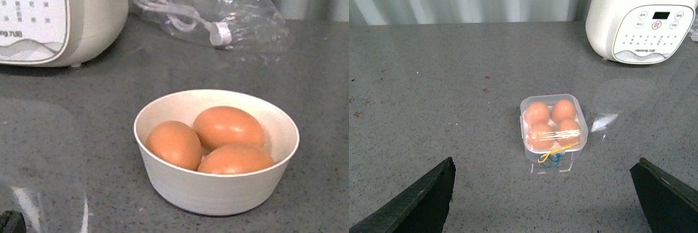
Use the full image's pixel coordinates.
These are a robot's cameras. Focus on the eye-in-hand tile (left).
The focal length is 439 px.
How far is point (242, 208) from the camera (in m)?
0.295
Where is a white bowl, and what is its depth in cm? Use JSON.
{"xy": [211, 195], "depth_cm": 28.2}
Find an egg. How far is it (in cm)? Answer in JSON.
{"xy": [228, 125], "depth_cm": 33.2}
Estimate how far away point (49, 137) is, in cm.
39.0
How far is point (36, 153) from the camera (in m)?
0.368
